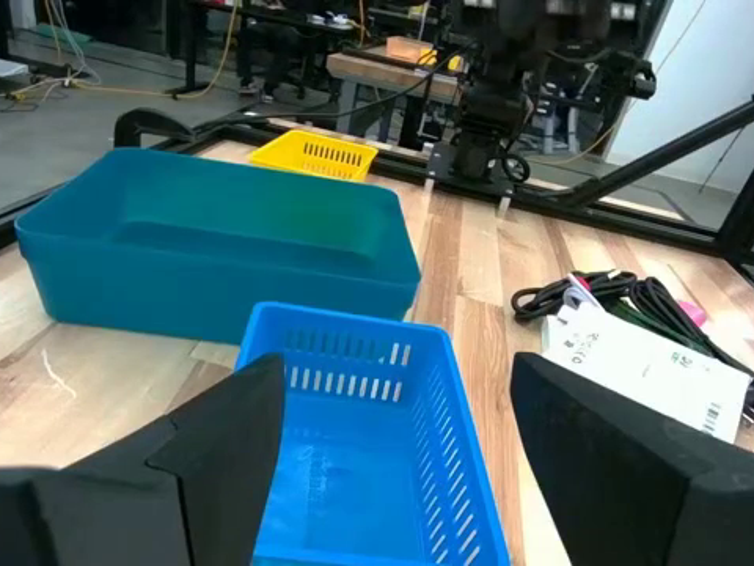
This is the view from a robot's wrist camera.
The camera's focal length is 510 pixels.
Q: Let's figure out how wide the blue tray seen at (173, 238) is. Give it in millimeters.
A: Around 254 mm
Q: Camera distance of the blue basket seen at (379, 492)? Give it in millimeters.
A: Around 260 mm
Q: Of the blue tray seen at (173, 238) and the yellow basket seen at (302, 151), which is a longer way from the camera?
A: The yellow basket
